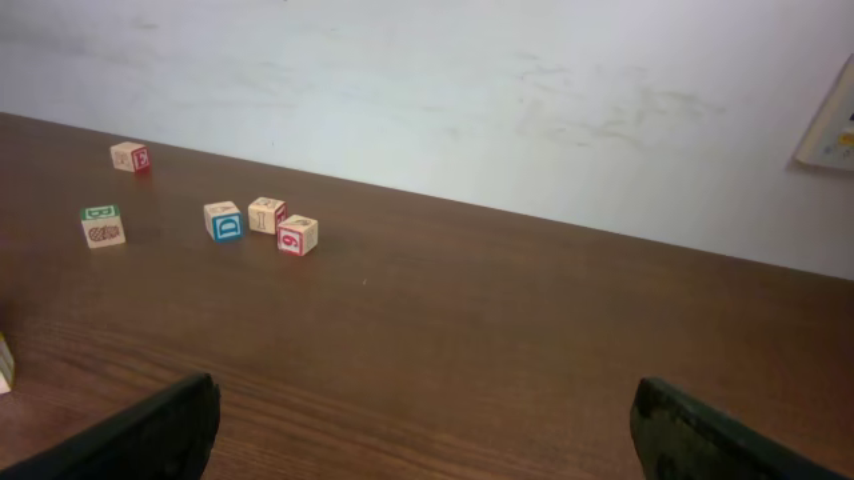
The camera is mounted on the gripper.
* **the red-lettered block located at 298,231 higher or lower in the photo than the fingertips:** Higher.
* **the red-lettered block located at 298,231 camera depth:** 445 mm.
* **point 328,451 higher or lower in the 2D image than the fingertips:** Lower.
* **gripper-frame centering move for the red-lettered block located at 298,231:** 131 mm to the left, 107 mm down.
